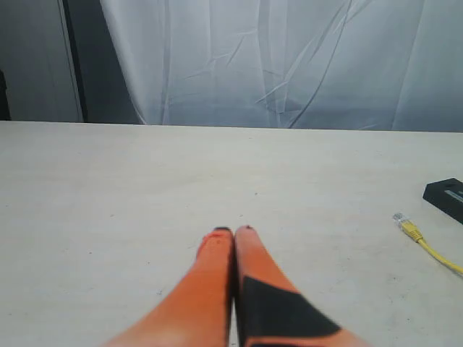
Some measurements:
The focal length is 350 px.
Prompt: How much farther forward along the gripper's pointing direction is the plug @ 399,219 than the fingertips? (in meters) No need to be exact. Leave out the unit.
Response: 0.30

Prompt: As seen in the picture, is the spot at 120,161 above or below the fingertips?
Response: Above.

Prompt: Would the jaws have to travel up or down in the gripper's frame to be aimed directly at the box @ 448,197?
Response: down

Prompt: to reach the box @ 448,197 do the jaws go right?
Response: Yes.

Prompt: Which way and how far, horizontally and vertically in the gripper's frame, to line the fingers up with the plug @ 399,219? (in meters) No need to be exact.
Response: 0.21 right / 0.16 down

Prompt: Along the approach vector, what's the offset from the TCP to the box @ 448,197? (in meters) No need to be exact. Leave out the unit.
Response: 0.32

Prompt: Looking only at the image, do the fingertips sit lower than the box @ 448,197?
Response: Yes.

